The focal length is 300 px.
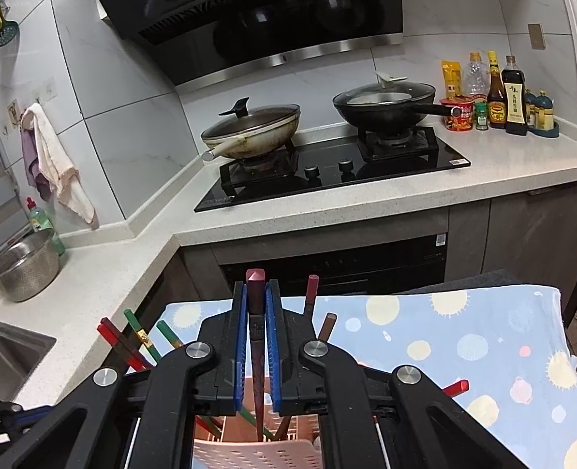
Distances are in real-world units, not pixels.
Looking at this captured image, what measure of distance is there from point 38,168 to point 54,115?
157 millimetres

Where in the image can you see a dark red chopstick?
[256, 328]

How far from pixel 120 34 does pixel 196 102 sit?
18.15 inches

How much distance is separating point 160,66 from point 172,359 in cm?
114.0

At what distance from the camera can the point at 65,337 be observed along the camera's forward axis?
430mm

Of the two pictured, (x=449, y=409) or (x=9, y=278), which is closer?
(x=449, y=409)

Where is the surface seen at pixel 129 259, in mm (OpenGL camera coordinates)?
(-378, -65, -648)

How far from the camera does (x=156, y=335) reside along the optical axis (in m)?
0.496

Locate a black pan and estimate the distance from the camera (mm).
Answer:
(386, 106), 700 mm

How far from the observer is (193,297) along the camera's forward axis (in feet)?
2.561

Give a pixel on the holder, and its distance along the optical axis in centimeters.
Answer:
(256, 459), 20.5 centimeters

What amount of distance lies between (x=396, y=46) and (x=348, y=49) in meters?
0.206

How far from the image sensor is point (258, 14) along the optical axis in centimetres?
77.0

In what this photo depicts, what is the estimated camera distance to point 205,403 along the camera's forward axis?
0.062 m

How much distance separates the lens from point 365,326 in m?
0.423

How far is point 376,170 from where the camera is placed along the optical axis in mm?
748

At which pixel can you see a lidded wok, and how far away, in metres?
(251, 130), 0.771 metres

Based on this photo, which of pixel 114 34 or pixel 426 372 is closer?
pixel 426 372

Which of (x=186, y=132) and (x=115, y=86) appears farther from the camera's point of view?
(x=186, y=132)

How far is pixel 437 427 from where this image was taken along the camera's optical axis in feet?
0.169

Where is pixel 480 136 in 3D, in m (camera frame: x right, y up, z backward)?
(0.651, 0.309, -0.810)
